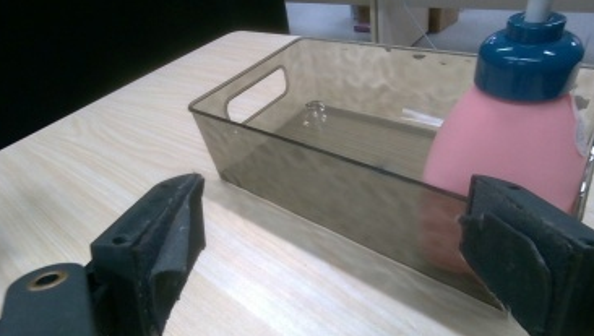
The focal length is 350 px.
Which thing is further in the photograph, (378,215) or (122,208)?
(122,208)

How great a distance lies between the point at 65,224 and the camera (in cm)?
32.3

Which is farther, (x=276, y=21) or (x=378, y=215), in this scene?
(x=276, y=21)

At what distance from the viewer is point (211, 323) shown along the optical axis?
0.218m

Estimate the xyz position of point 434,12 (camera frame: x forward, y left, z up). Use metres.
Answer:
(2.136, -0.837, 0.951)

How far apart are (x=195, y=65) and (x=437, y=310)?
52.1 centimetres

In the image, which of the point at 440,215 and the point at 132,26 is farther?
the point at 132,26

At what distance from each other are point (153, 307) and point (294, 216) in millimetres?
207

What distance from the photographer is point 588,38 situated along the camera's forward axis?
1.854 m

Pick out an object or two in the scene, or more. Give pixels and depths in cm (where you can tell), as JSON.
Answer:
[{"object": "blue pump cap", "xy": [528, 62], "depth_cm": 13.5}, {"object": "clear smoky plastic bin", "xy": [314, 172]}]

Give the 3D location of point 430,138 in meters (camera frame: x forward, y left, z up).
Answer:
(0.322, -0.123, 0.027)

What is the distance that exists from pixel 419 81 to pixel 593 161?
0.565 ft

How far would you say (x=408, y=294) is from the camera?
0.684 feet

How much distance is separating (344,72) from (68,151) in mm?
343

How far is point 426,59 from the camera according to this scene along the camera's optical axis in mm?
302

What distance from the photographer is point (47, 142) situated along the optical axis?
1.512 feet

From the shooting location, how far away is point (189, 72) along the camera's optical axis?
0.566 meters

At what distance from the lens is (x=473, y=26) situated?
2.233 meters
